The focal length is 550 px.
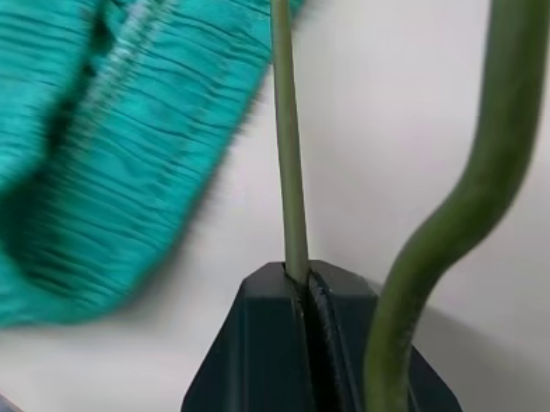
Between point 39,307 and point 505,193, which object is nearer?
point 505,193

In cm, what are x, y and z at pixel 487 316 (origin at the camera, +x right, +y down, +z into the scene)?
(3.7, 1.9, 9.7)

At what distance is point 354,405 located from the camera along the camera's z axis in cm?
6.3

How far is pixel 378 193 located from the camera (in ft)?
0.332

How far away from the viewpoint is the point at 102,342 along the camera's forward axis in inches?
3.88

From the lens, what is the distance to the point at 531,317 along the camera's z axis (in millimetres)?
97

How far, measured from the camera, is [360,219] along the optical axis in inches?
3.97

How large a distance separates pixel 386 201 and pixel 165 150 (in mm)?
42

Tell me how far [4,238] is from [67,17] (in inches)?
1.74

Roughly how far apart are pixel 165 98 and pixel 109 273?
3.4cm

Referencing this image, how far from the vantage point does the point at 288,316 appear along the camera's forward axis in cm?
7.1

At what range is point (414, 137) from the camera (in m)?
0.103

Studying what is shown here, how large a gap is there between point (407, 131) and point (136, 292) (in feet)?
0.190

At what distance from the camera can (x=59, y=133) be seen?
10.3cm

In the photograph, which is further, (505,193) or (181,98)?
(181,98)

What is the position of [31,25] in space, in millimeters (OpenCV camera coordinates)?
(-47, -35, 105)

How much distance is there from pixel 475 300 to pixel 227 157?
5.1 centimetres

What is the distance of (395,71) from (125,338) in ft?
0.229

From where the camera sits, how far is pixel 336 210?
102 millimetres

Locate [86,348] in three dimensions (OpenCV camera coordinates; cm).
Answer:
(-3.5, 2.6, 9.8)
